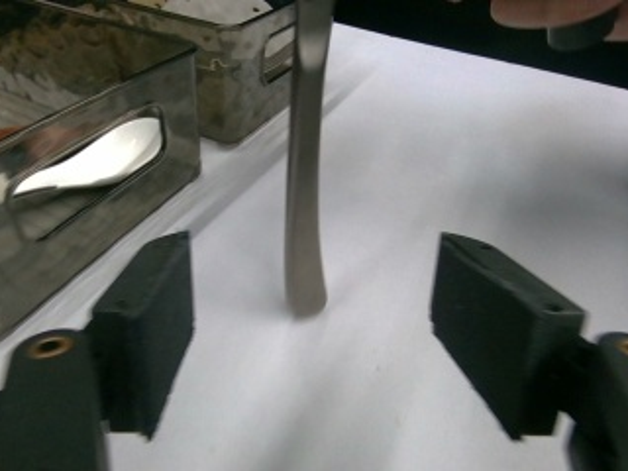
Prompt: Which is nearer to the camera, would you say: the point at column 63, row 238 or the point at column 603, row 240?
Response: point at column 63, row 238

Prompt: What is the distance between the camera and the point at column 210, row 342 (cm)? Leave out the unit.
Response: 17.7

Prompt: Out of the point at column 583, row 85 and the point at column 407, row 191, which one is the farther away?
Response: point at column 583, row 85

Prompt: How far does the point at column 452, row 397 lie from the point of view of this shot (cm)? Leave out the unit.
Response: 17.6

